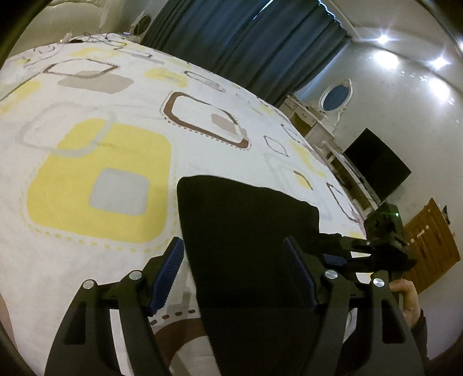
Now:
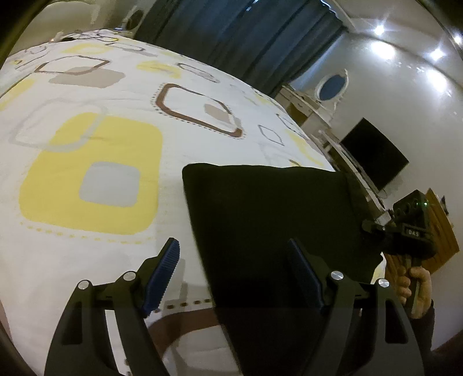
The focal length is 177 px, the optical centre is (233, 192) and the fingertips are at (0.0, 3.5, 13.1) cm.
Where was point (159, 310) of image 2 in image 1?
[163, 318]
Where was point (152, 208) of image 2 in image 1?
[162, 218]
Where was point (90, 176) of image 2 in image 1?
[100, 183]
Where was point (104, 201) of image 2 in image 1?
[114, 209]
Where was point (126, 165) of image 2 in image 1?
[135, 173]
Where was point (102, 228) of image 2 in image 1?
[111, 236]
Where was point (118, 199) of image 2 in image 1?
[128, 207]
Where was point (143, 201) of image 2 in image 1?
[153, 210]
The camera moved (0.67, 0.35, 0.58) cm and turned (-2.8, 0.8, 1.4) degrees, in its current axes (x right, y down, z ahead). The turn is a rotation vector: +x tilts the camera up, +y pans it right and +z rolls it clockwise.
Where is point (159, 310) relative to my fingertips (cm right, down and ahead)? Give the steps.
Same point in image 1: (163, 318)
Lens distortion: too large to triangulate
Depth ≈ 11.4 cm
Right of the camera ≈ -6.1 cm
Down from the camera ≈ 9.8 cm
Offset = (right, down, depth) − fingertips = (-6.1, 9.8, 11.4) − (0.0, 3.5, 13.1) = (-6.1, 6.3, -1.7) cm
Is that point where the fingertips would close? no
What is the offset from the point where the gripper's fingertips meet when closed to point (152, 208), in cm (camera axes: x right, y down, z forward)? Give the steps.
Same point in image 1: (162, 218)
Lens distortion: small
With the camera's turn undone = (162, 218) rotated by (2.8, -0.8, -1.4) degrees = (160, 211)
Parallax in x = 160 − 152 = 8 px, too small to triangulate
Depth ≈ 17.9 cm
Right of the camera ≈ -8.8 cm
Down from the camera ≈ 1.8 cm
Offset = (right, down, depth) − fingertips = (-8.8, 1.8, 17.9) − (0.0, 3.5, 13.1) = (-8.8, -1.7, 4.8) cm
Is that point where the fingertips would close? no
